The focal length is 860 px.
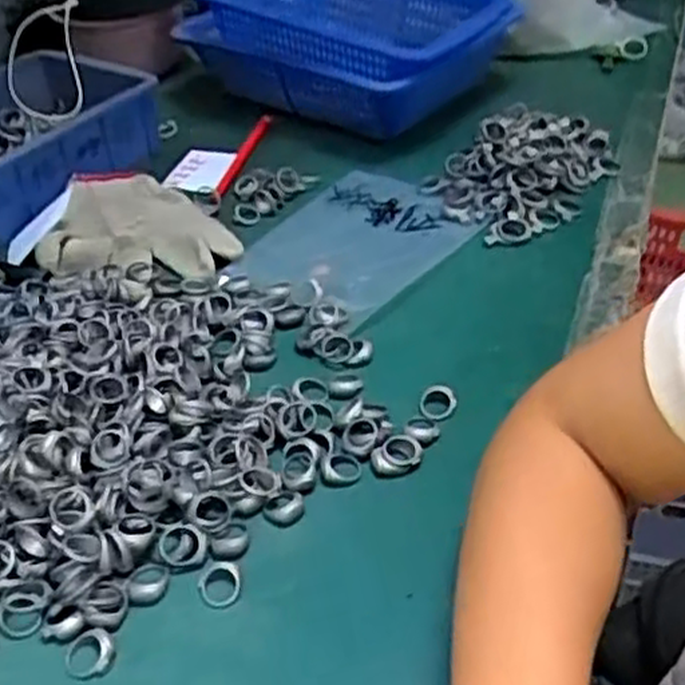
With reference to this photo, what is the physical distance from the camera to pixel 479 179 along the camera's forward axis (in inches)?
28.15

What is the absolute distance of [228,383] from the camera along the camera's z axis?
0.551m

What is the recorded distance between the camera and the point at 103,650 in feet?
1.346

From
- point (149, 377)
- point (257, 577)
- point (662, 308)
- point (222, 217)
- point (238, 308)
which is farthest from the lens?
point (222, 217)

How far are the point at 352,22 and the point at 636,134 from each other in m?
0.335

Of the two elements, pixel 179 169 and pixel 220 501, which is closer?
pixel 220 501

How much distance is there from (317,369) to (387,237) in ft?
0.564

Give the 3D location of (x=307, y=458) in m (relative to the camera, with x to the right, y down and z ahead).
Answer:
(-0.020, 0.066, 0.494)

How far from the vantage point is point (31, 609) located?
1.410 feet

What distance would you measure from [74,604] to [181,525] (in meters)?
0.066

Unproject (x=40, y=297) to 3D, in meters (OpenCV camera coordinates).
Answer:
(-0.226, -0.034, 0.642)

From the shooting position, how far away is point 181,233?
27.99 inches

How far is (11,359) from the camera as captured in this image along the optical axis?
56.3 cm

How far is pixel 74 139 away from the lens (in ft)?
2.591

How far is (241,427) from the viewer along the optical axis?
0.514 m

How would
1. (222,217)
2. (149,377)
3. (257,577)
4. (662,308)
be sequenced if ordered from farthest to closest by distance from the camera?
(222,217)
(149,377)
(257,577)
(662,308)

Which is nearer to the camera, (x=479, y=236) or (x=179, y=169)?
(x=479, y=236)

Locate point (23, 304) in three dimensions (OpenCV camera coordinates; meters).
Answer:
(-0.239, -0.029, 0.641)

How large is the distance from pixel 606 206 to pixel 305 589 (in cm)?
42.0

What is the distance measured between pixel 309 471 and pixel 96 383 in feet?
0.512

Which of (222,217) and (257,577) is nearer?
(257,577)

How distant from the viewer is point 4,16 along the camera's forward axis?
123.7 cm

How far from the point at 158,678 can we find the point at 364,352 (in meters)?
0.248
